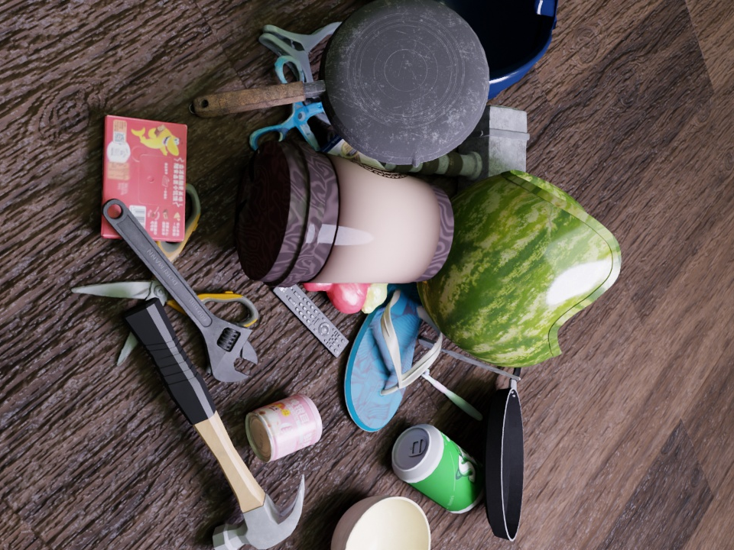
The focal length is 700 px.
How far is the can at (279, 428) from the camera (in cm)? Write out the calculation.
Edge pixels: (248, 441), (319, 414)
True size across the line of sight: about 9.6 cm
Apparent size = sqrt((319 - 248)^2 + (441 - 414)^2) = 76 px
Depth = focal length * true size / apparent size = 700 * 9.6 / 76 = 88.4 cm
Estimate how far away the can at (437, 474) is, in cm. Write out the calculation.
Edge pixels: (395, 439), (481, 497)
True size across the line of sight: about 15.1 cm
Apparent size = sqrt((481 - 395)^2 + (497 - 439)^2) = 104 px
Depth = focal length * true size / apparent size = 700 * 15.1 / 104 = 101.6 cm
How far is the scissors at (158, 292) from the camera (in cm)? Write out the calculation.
Edge pixels: (115, 364), (246, 298)
True size across the line of sight: about 17.1 cm
Apparent size = sqrt((246 - 115)^2 + (364 - 298)^2) = 147 px
Depth = focal length * true size / apparent size = 700 * 17.1 / 147 = 81.4 cm
